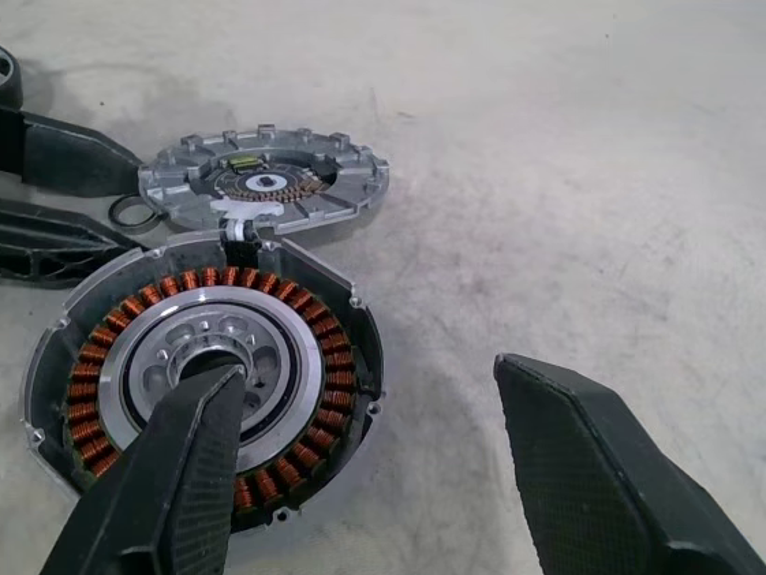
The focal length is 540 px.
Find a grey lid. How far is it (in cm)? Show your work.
Pixel: (294, 180)
Endpoints: (139, 172), (386, 184)
Span in pixels = sqrt((386 - 139)^2 + (184 - 172)^2) = 247 px
Actual span ≈ 9.0 cm
Depth = focal length * actual span / span in pixels = 540 * 9.0 / 247 = 19.7 cm
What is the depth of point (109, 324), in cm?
15.4
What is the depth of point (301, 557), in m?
0.13
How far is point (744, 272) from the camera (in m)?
0.20
